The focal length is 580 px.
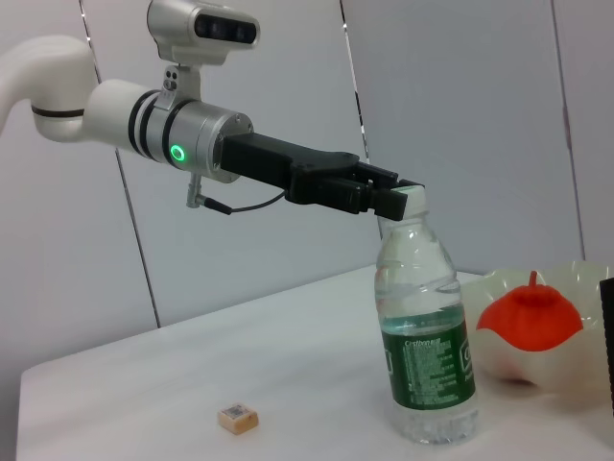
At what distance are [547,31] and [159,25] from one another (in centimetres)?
43.2

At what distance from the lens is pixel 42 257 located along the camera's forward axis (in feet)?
2.626

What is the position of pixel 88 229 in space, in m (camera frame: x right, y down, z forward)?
(-0.316, -0.004, 0.823)

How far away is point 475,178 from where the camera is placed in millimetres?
791

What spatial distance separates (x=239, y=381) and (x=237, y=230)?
0.359 metres

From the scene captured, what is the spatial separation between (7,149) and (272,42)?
0.413 m

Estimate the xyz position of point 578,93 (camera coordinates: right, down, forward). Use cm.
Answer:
(28.1, -14.7, 62.4)

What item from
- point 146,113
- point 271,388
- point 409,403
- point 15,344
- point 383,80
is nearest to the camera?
point 409,403

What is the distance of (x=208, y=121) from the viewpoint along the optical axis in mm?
434

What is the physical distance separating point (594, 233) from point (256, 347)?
1.323ft

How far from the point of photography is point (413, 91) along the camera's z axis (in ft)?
2.811

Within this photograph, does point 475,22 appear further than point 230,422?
Yes

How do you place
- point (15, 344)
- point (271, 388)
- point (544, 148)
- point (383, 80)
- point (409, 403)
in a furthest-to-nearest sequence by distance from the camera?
point (383, 80) > point (15, 344) > point (544, 148) > point (271, 388) > point (409, 403)

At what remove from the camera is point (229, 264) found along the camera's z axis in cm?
91.0

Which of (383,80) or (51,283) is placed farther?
(383,80)

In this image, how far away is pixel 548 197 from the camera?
692 millimetres

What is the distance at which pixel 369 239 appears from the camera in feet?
3.315

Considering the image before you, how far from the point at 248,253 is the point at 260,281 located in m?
0.051

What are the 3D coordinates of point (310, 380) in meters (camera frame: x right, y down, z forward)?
(-0.003, 0.143, 0.559)

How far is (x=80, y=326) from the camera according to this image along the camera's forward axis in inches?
32.44

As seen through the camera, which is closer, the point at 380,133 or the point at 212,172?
the point at 212,172

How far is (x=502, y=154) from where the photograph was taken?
73.9 cm

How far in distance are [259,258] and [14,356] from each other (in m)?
0.367
